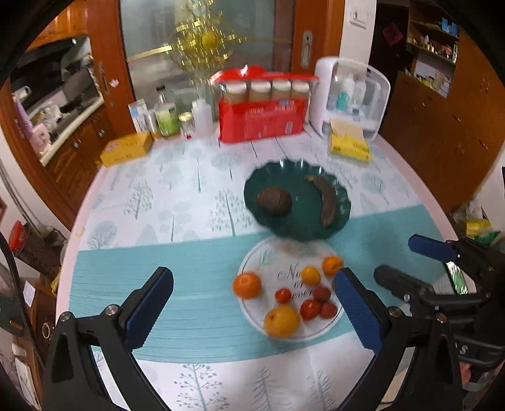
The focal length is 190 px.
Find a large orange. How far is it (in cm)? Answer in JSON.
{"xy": [246, 287], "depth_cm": 28.3}
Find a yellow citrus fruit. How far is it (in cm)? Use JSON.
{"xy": [281, 323], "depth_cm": 23.8}
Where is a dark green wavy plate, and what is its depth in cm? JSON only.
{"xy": [300, 224], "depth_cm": 39.0}
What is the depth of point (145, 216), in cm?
40.4
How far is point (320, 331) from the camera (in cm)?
26.5
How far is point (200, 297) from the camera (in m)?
0.302
